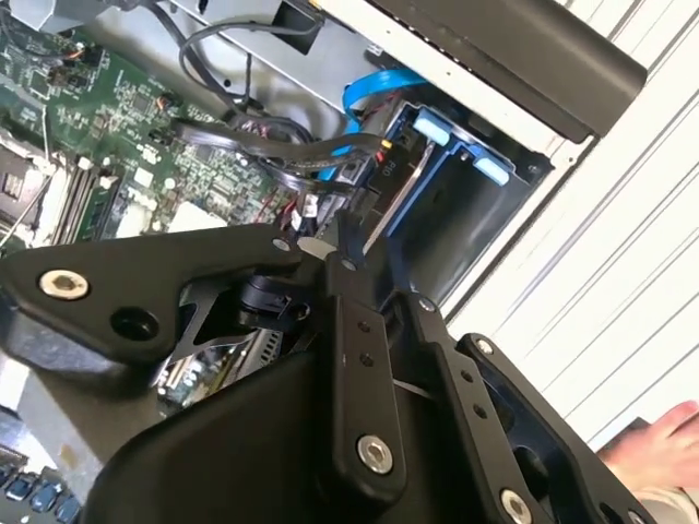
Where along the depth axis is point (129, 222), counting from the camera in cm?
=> ~36.7 centimeters
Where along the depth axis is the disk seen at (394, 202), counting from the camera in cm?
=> ~21.0 centimeters
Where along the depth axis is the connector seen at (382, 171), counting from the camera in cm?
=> ~19.5 centimeters
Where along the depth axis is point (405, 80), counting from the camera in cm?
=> ~17.6 centimeters
